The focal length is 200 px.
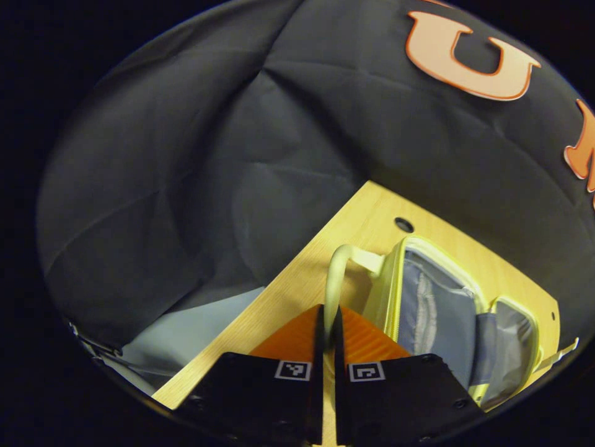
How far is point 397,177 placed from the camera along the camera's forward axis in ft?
1.545

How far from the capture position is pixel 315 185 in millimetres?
580

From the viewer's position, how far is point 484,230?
1.231 ft

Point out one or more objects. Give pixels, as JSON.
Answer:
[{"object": "handle", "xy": [335, 283]}]

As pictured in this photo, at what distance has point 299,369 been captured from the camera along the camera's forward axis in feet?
0.202

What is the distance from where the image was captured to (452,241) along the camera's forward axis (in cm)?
40.7

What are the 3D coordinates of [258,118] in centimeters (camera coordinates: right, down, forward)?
(-11.9, -31.9, 46.0)

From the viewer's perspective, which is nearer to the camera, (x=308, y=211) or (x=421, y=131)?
(x=421, y=131)

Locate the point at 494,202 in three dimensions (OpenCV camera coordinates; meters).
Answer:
(0.487, -0.067, 0.309)

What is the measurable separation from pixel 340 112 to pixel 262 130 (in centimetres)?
21.3

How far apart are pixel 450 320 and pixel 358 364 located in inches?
8.89

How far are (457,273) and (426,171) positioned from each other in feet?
1.015

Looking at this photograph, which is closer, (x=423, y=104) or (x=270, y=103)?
(x=423, y=104)

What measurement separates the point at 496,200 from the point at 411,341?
452mm

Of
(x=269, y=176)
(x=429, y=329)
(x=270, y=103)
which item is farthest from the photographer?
(x=269, y=176)

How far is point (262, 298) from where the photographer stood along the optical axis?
9.74 inches

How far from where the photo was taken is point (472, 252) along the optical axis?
0.386 meters

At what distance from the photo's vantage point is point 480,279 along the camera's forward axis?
0.320 m
